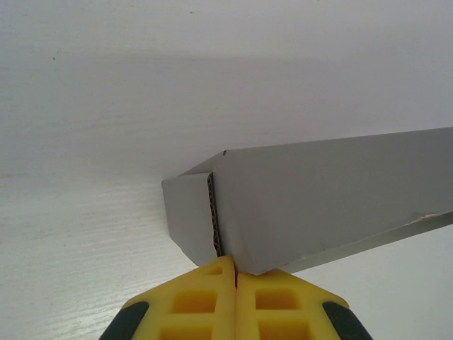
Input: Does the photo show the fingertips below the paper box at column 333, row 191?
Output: Yes.
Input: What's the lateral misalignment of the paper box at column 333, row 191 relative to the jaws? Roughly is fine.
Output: Right by 4 centimetres.
